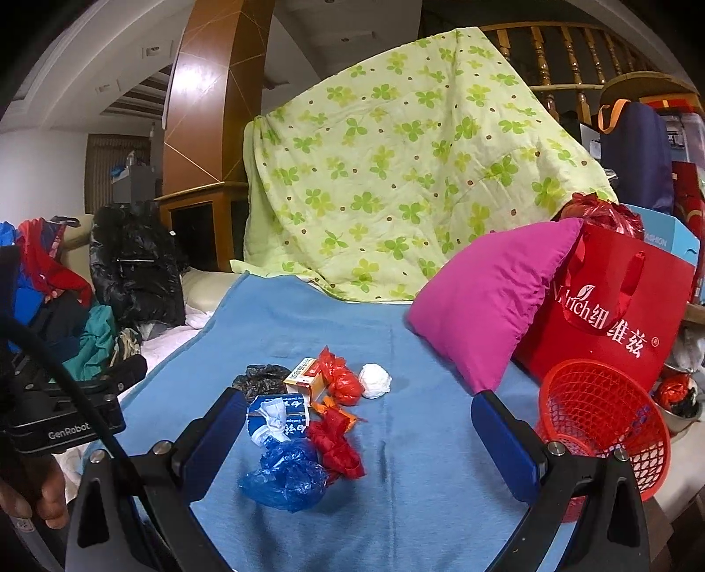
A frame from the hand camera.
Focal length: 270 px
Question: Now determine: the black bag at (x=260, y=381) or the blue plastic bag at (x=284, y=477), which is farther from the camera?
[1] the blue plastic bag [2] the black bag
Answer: 2

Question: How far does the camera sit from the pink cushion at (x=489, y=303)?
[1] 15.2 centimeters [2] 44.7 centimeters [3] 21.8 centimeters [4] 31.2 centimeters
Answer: 2

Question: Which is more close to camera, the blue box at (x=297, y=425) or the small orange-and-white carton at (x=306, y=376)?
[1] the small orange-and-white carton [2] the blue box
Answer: 2

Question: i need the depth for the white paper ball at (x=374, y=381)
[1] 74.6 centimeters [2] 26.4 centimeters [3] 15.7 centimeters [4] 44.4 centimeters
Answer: 4

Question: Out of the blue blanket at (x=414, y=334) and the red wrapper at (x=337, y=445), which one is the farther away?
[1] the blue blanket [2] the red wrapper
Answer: 1

